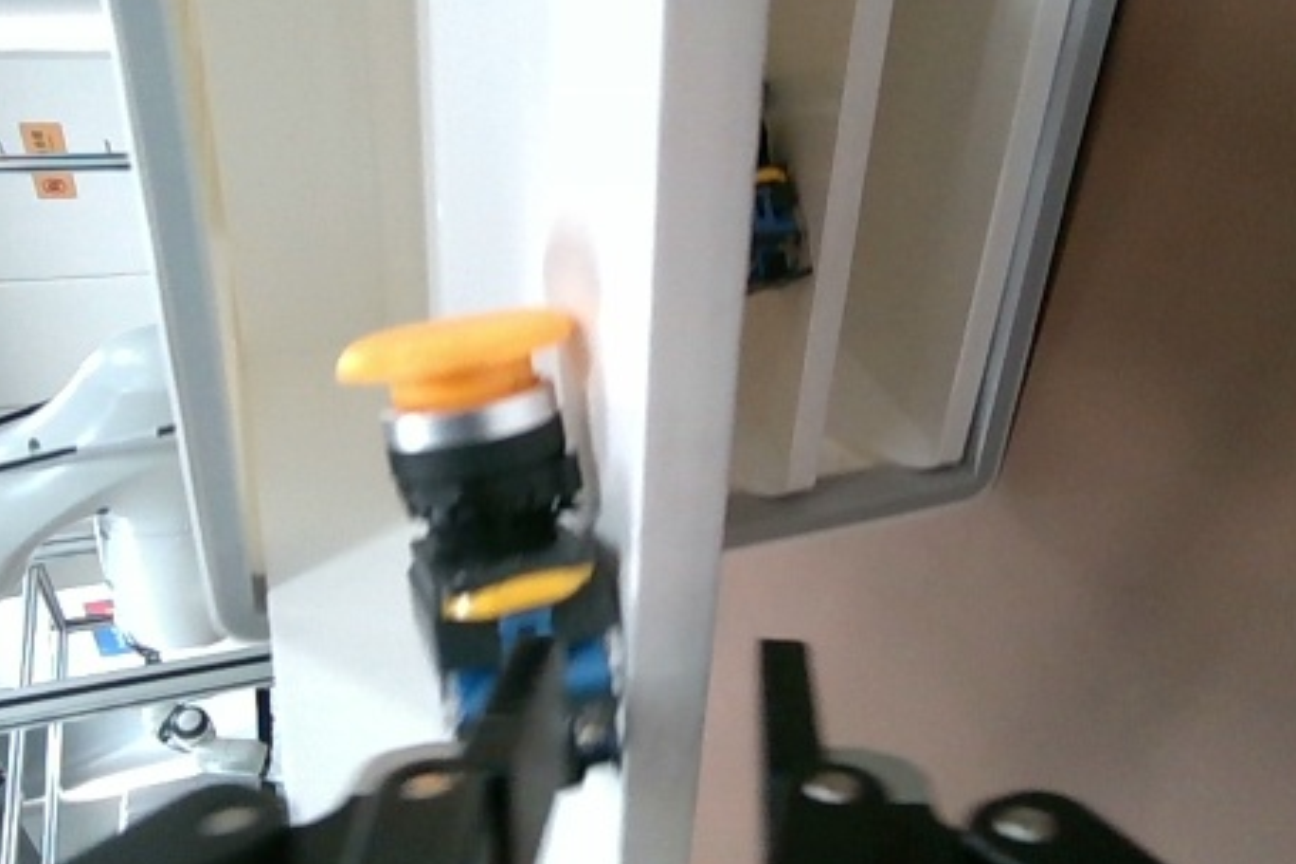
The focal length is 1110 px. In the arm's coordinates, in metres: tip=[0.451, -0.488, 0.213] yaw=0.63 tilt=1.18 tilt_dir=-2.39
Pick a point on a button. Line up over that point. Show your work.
Button: at (481, 456)
Spot straight below the gripper: (653, 741)
Gap right in the image ~ -0.032 m
Gap up in the image ~ 0.038 m
Image right, in the arm's axes = (cos(yaw), sin(yaw)) = (cos(0.63), sin(0.63)) = (0.808, 0.589)
Image up, in the arm's axes = (-sin(yaw), cos(yaw)) = (-0.589, 0.808)
Move = gap right * image right + gap up * image up = -0.032 * (0.808, 0.589) + 0.038 * (-0.589, 0.808) = (-0.048, 0.012) m
New position = tip + move = (0.451, -0.488) + (-0.048, 0.012) = (0.403, -0.476) m
Length of the move = sqrt((-0.048)**2 + 0.012**2) = 0.049 m
Already lined up (within 0.02 m)? 0.049 >= 0.02, so no
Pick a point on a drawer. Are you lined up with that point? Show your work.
Drawer: at (629, 197)
Spot straight below the gripper: (653, 741)
Gap right in the image ~ 0.010 m (measured parallel to the ground, though from here the point appears left of the landing spot)
Gap up in the image ~ 0.082 m
Image right, in the arm's axes = (cos(yaw), sin(yaw)) = (cos(0.63), sin(0.63)) = (0.808, 0.589)
Image up, in the arm's axes = (-sin(yaw), cos(yaw)) = (-0.589, 0.808)
Move = gap right * image right + gap up * image up = 0.010 * (0.808, 0.589) + 0.082 * (-0.589, 0.808) = (-0.040, 0.072) m
New position = tip + move = (0.451, -0.488) + (-0.040, 0.072) = (0.411, -0.416) m
Length of the move = sqrt((-0.040)**2 + 0.072**2) = 0.082 m
Lined up (within 0.02 m)? 0.082 >= 0.02, so no
